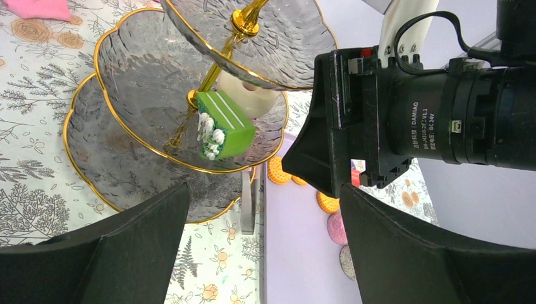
How wide does the green cake at x=225, y=129 measure?
A. 87 mm
B. 50 mm
B
What depth does the camera see the orange biscuit at x=280, y=180 at?
A. 314 mm
B. 222 mm
C. 444 mm
C
camera to the green cake at x=225, y=129 distance pls
A. 236 mm
B. 394 mm
A
